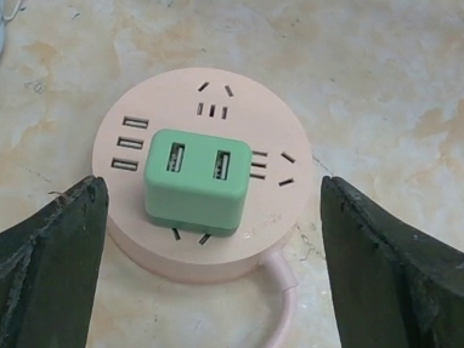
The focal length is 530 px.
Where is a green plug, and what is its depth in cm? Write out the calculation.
Position in the image: (198, 164)
Edge pixels: (145, 174), (247, 191)
Apparent span = sqrt((247 - 145)**2 + (191 - 174)**2) = 103 px
Physical span ~ 3.9 cm
Depth = focal length * physical span / apparent span = 530 * 3.9 / 103 = 20.1 cm
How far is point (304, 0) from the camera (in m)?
0.362
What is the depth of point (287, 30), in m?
0.345
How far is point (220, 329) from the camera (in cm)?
24.3
